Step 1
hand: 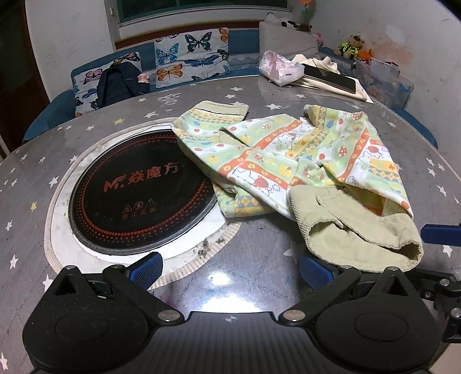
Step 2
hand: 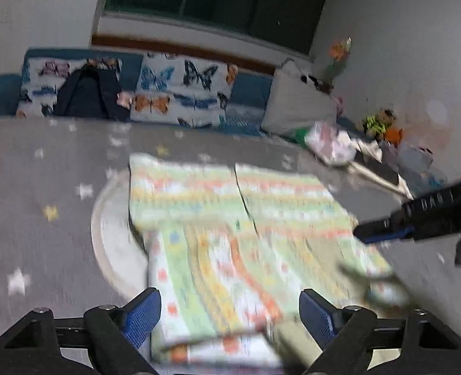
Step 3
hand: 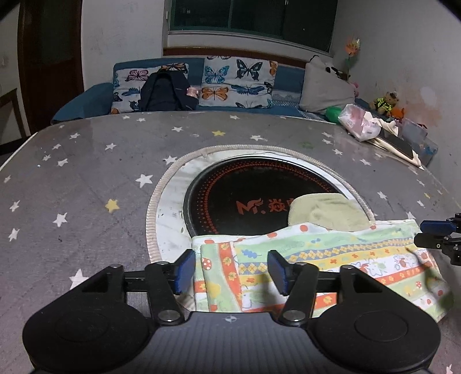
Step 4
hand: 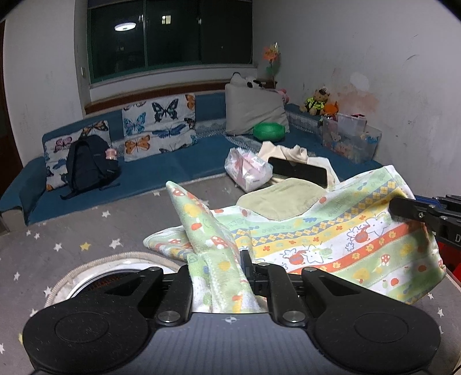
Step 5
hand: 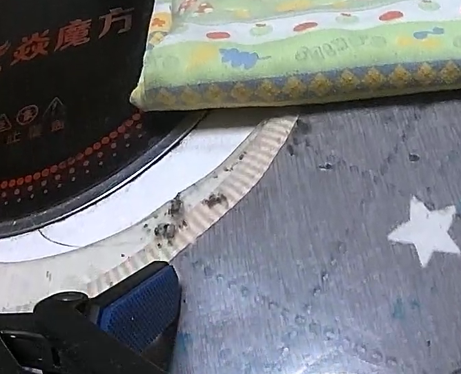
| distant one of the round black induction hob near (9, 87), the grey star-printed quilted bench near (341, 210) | The round black induction hob |
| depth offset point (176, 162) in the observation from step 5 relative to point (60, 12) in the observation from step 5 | -8.3 cm |
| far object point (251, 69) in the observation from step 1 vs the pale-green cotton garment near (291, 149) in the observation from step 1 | Point (251, 69) in the observation from step 1 |
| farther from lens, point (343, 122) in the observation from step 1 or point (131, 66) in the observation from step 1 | Point (131, 66) in the observation from step 1 |
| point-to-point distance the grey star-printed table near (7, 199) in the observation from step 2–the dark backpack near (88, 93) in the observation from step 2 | 118.0 cm |
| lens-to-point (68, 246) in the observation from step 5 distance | 18.7 cm |
